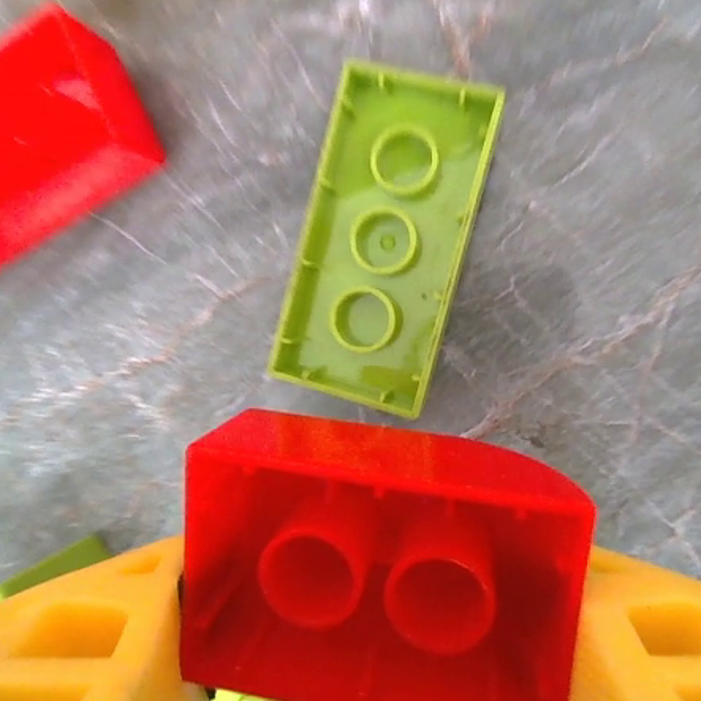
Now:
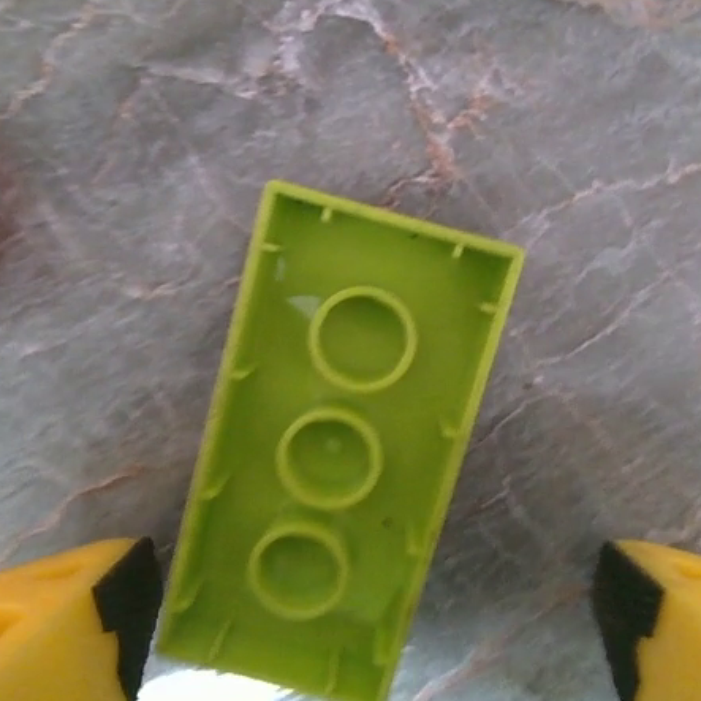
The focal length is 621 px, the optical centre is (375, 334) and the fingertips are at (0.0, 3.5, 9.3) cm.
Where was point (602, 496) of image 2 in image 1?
[583, 289]
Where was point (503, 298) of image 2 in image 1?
[492, 122]
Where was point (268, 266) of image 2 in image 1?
[345, 116]
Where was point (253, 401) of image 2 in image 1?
[335, 205]
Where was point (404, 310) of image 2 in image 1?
[430, 139]
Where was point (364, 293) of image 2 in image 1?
[405, 129]
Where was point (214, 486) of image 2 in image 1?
[309, 259]
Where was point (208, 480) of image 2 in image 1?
[305, 254]
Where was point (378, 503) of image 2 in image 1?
[417, 278]
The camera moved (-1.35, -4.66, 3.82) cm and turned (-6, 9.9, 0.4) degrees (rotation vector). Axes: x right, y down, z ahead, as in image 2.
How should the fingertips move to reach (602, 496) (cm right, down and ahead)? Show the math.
In image 1: (583, 289)
Lens distortion: small
Corrected for the turn = (583, 289) rotated by (6, -9.9, -0.4) degrees = (470, 225)
Shift in y = 225 - 496 = -271 px
Pixels from centre = 225 - 334 = -109 px
Depth = (focal length × move down - pixels from centre × move ahead) / shift = (621 × (-4.66) - (-109) × 3.82) / (-271) = (-2893.86 - (-416.38)) / (-271) = -2477.48 / (-271) = 9.1 cm
Right of the camera = (x - centre x) × depth / focal length = (602 - 375) × 9.1 / 621 = 3.3 cm
Down from the camera = (y - centre y) × depth / focal length = (496 - 334) × 9.1 / 621 = 2.4 cm
From the fingertips = (right, down, depth) - fingertips = (3.3, 2.4, 9.1) - (0.0, 3.5, 9.3) = (3.3, -1.1, -0.2) cm
Between the fingers? maybe
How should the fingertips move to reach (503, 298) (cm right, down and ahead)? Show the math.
In image 1: (492, 122)
Lens distortion: small
Corrected for the turn = (492, 122) rotated by (6, -9.9, -0.4) degrees = (384, 50)
Shift in y = 50 - 298 = -248 px
Pixels from centre = 50 - 334 = -284 px
Depth = (focal length × move down - pixels from centre × move ahead) / shift = (621 × (-4.66) - (-284) × 3.82) / (-248) = (-2893.86 - (-1084.88)) / (-248) = -1808.98 / (-248) = 7.3 cm
Right of the camera = (x - centre x) × depth / focal length = (503 - 375) × 7.3 / 621 = 1.5 cm
Down from the camera = (y - centre y) × depth / focal length = (298 - 334) × 7.3 / 621 = -0.4 cm
From the fingertips = (right, down, depth) - fingertips = (1.5, -0.4, 7.3) - (0.0, 3.5, 9.3) = (1.5, -3.9, -2.0) cm
Between the fingers? no
